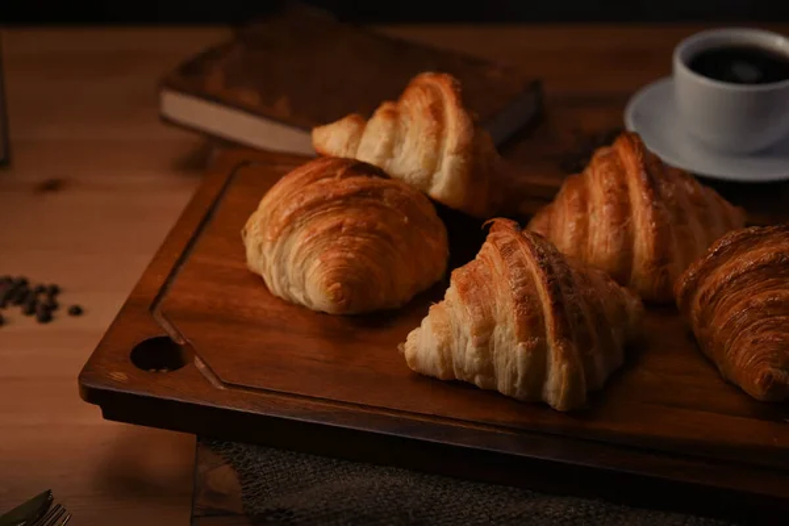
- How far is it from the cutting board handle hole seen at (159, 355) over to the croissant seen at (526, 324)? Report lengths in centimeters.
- I'd say 19.9cm.
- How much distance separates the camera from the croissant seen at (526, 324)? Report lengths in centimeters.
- About 87.1cm.
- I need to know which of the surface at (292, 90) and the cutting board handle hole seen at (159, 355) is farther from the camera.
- Probably the surface at (292, 90).
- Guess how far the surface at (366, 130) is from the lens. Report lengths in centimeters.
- I'd say 100.5cm.
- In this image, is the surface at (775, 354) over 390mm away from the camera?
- yes
